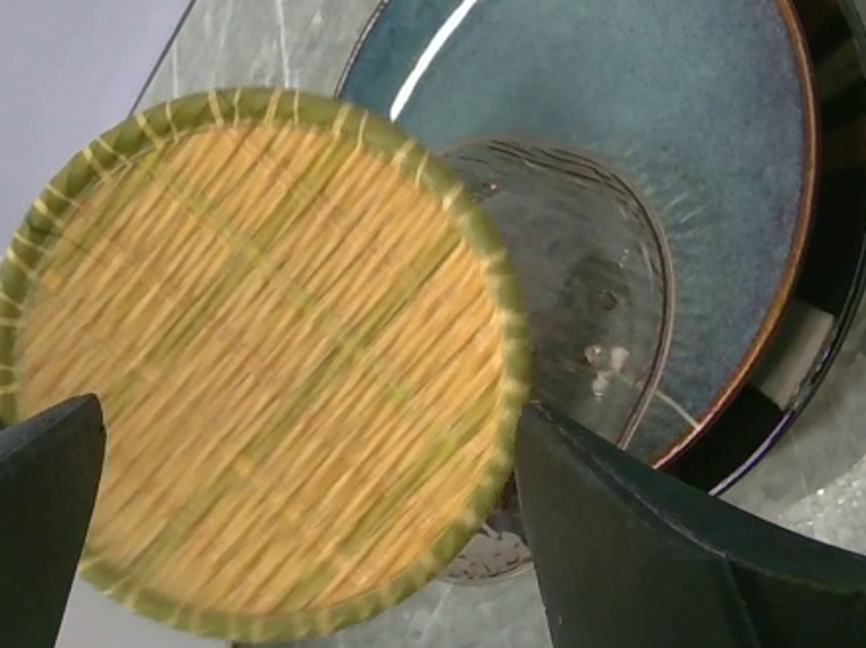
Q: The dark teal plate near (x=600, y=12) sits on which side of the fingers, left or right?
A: right
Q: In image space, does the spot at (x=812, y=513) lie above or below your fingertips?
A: below
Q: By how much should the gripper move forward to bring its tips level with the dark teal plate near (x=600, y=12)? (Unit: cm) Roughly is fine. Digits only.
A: 15
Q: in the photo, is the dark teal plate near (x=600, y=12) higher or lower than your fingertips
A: higher
